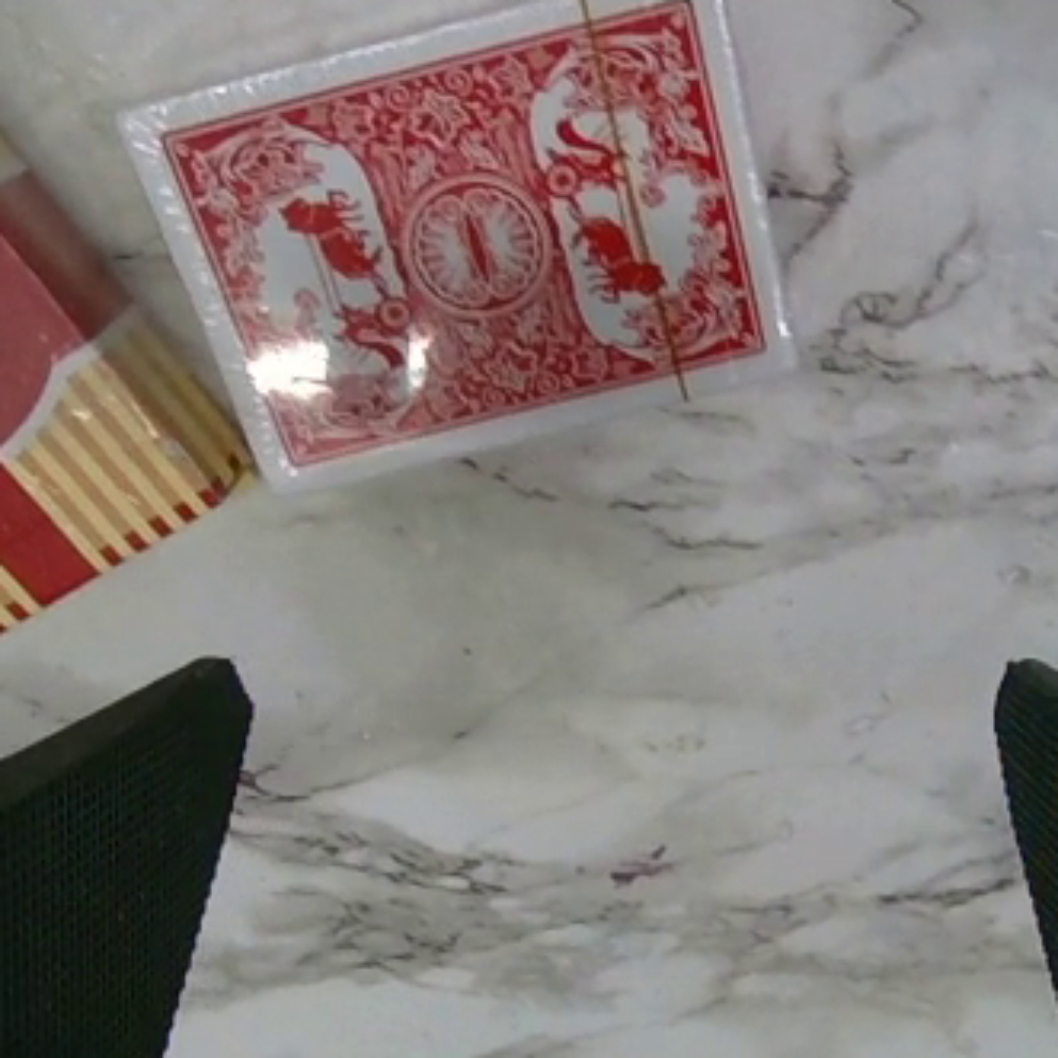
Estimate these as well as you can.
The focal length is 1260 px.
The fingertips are 8.6 centimetres off the table.
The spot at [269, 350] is 1.9 centimetres above the table.
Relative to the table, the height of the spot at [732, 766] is 0.0 centimetres.
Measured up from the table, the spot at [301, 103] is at 1.8 centimetres.
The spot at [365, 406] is 1.9 centimetres above the table.
